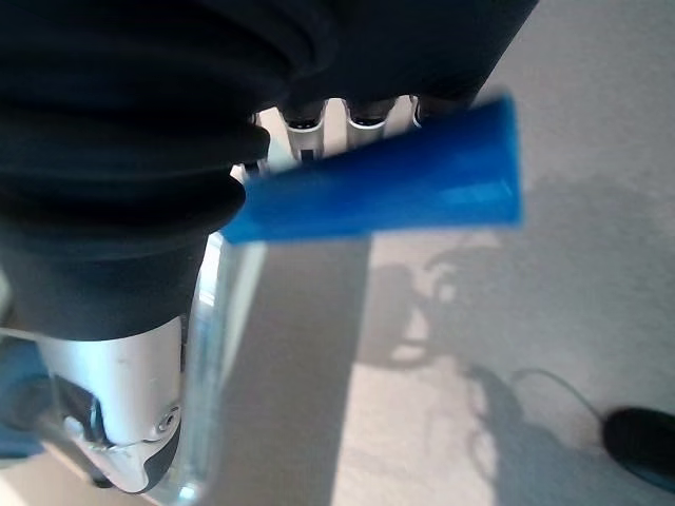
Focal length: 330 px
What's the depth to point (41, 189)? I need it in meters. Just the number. 0.055
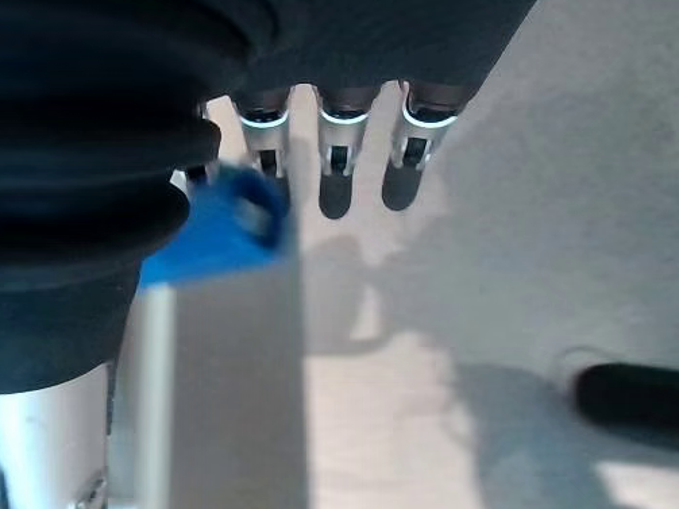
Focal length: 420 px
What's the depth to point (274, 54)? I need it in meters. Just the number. 0.079
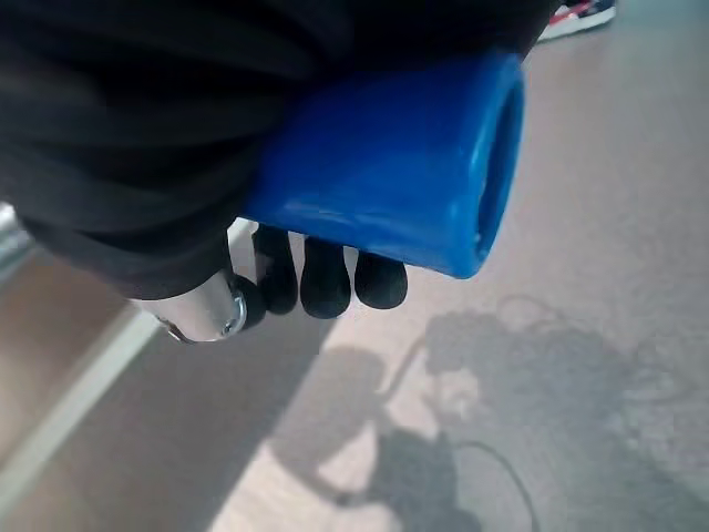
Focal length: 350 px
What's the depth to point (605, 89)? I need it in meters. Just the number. 0.679
